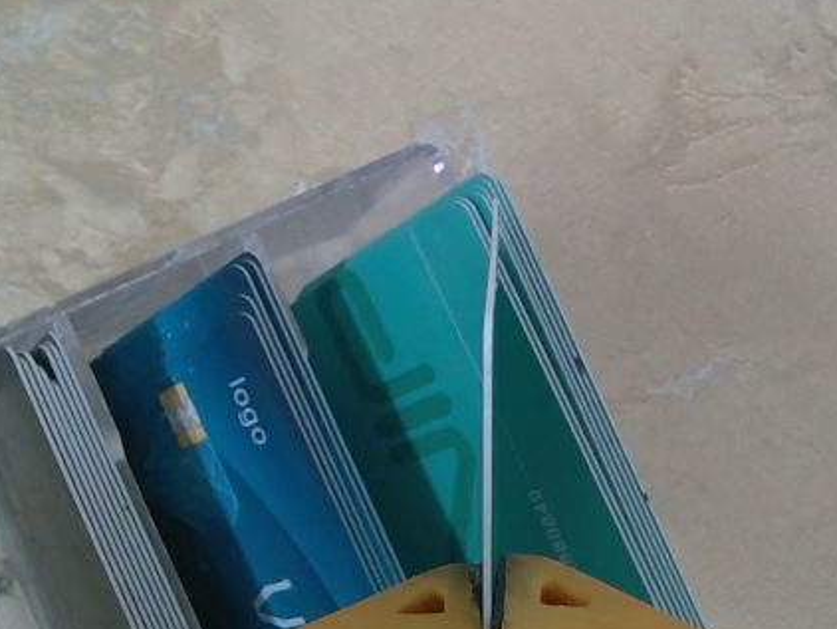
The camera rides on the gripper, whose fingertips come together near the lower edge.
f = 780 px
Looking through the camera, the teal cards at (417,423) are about 0.126 m away.
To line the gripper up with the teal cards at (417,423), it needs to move 0.013 m to the left.
